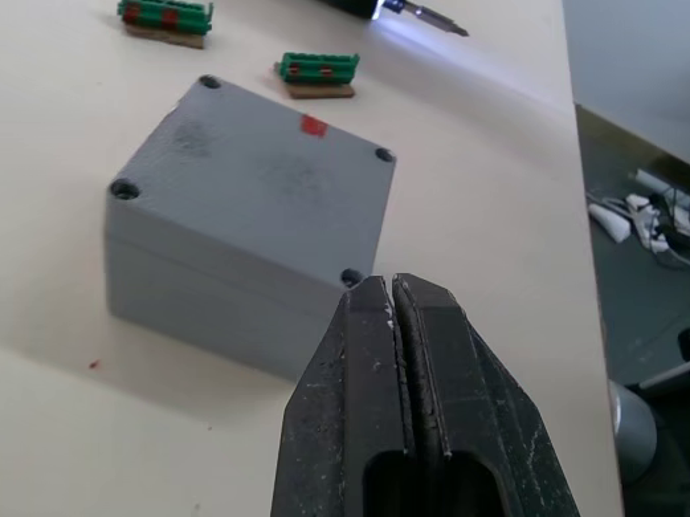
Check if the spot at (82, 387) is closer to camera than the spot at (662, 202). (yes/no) yes
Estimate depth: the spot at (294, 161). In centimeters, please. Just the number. 15.6
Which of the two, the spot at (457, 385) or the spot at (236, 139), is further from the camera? spot at (236, 139)
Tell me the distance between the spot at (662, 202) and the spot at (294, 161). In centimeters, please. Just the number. 161.4
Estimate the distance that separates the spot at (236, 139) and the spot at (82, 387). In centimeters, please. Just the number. 8.1
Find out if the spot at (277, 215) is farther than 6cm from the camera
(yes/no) yes
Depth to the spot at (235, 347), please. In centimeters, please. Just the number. 15.9
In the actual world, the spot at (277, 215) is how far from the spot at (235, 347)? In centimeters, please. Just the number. 4.6
